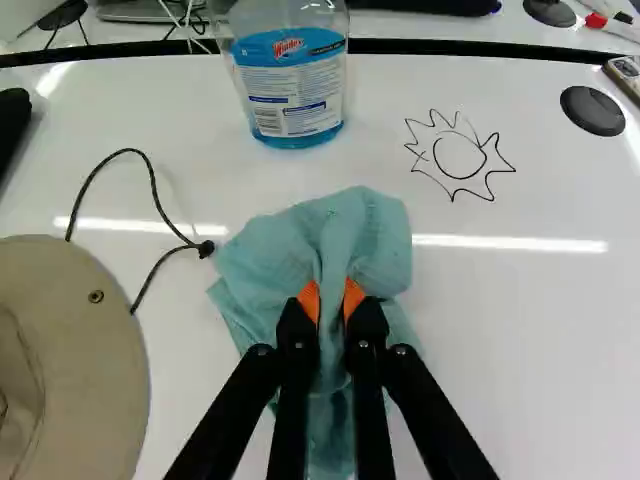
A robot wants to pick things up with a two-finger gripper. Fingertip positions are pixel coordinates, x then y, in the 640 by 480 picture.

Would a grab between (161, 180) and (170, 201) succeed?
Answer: No

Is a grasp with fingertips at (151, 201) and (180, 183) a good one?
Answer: Yes

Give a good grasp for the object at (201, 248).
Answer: [[145, 200], [196, 210]]

